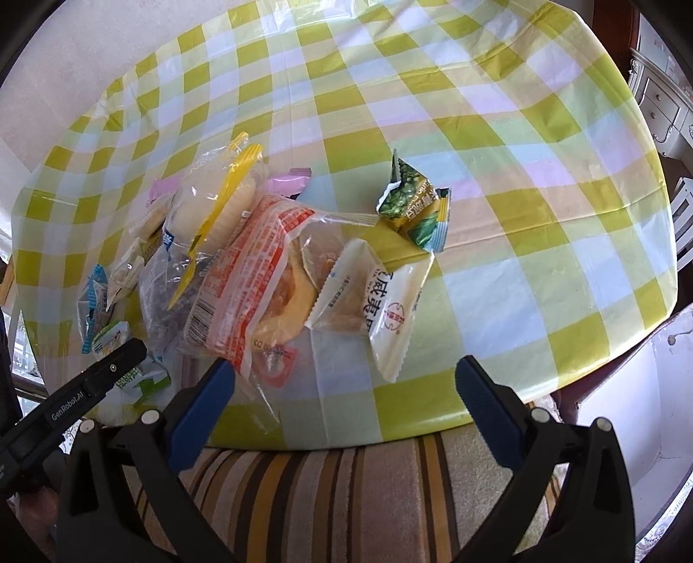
Prompt: If you stretched a string from pixel column 565, row 332 straight to pixel column 519, row 315, how long would it be?
Response: 3.9 centimeters.

Prompt: For the log: distance between pixel column 254, row 304 and pixel column 267, row 404?
Response: 7.3 centimeters.

Prompt: So is pixel column 531, row 426 further from the camera than 10 centimeters, would you say?
Response: Nope.

